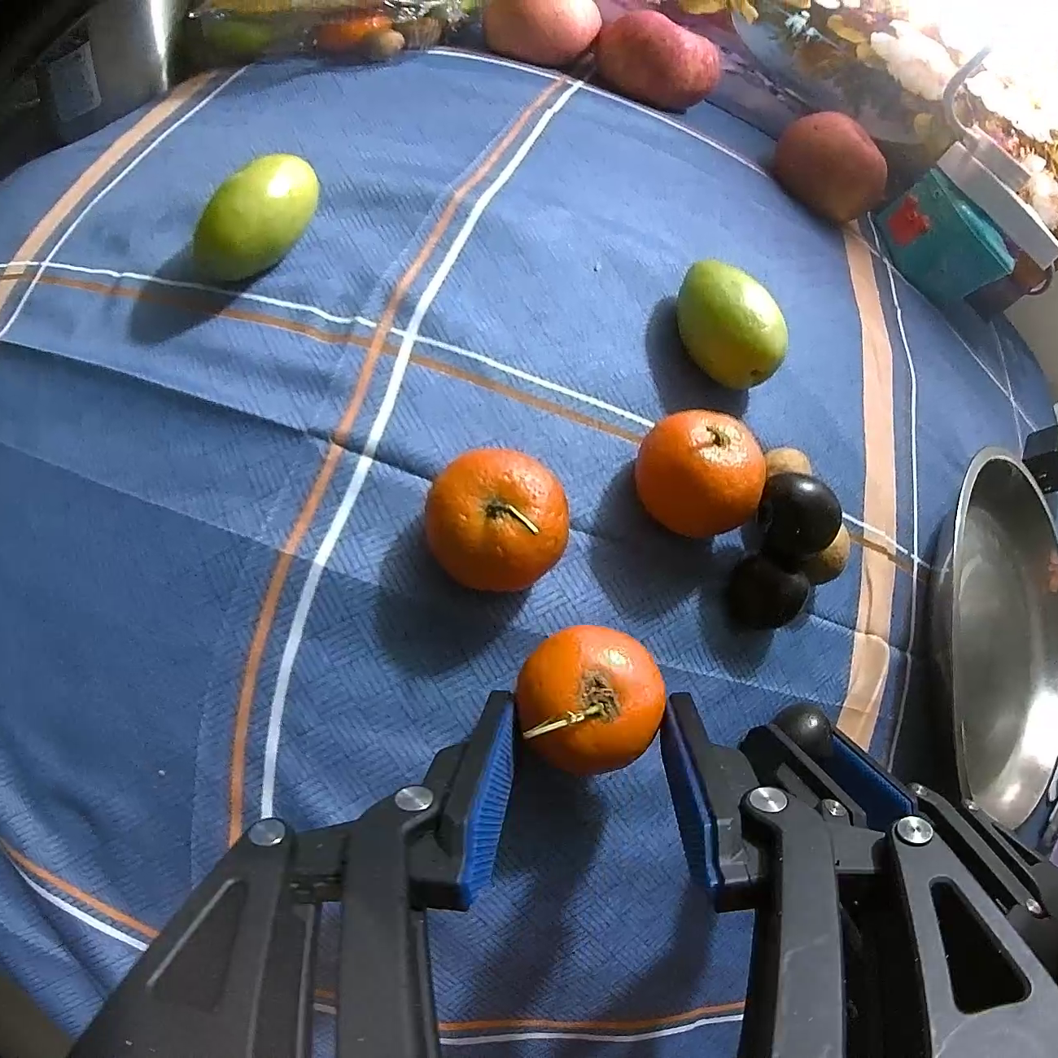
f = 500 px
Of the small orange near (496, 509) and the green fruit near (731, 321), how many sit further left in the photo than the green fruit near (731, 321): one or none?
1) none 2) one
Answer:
2)
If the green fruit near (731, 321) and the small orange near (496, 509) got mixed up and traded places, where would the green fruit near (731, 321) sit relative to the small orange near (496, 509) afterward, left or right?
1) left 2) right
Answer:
1)
